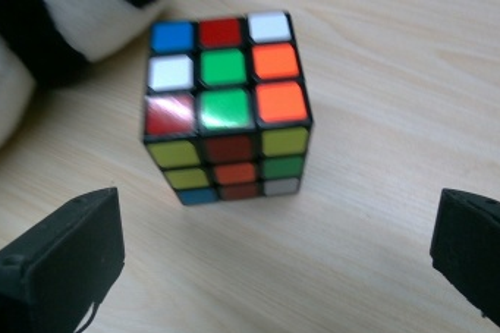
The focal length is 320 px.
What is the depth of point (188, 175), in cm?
12.4
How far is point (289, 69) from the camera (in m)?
0.11
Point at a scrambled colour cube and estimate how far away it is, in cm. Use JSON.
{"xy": [226, 103], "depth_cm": 10.8}
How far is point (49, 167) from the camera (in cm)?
16.2
